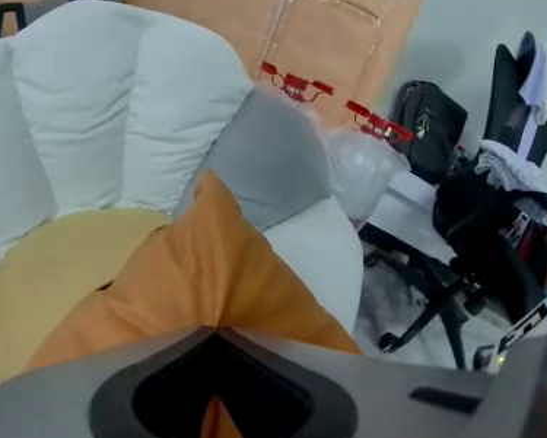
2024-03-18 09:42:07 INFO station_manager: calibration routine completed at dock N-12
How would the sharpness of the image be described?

Somewhat soft and blurry

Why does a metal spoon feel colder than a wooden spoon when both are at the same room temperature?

Metal conducts heat away from the hand faster than wood does.

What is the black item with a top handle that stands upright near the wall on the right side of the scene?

A black bag

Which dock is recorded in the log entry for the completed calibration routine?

N-12

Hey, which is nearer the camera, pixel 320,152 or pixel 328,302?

Pixel 328,302

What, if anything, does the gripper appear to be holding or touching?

An orange cushion

